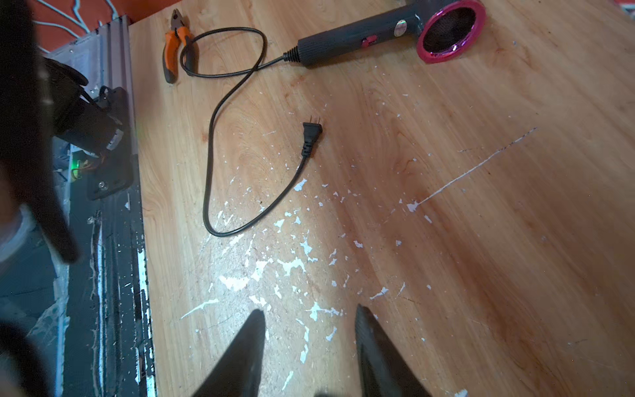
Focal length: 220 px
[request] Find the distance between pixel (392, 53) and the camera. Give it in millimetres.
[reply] approximately 338 millimetres
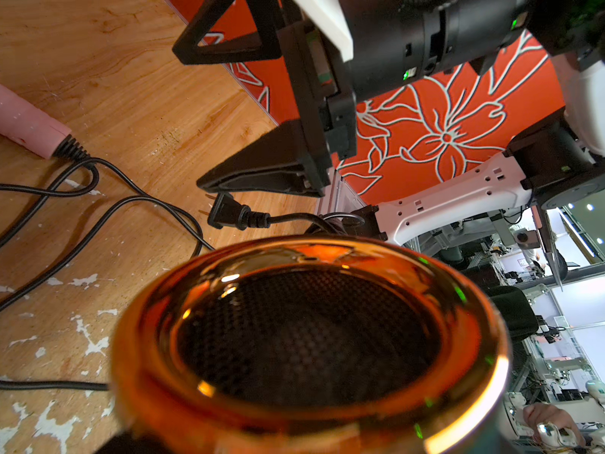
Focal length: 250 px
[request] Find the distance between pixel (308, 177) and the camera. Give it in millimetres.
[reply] approximately 153 millimetres
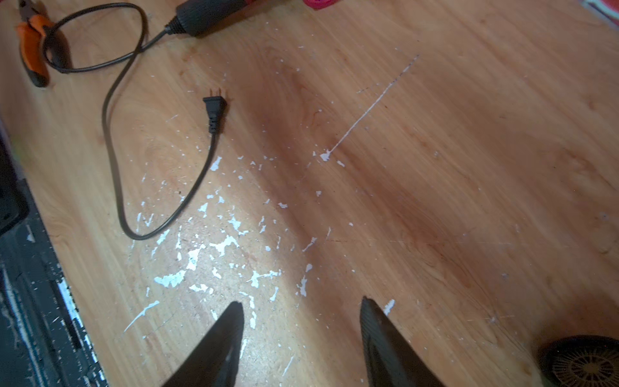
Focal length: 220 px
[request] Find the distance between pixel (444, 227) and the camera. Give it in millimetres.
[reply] approximately 238 millimetres
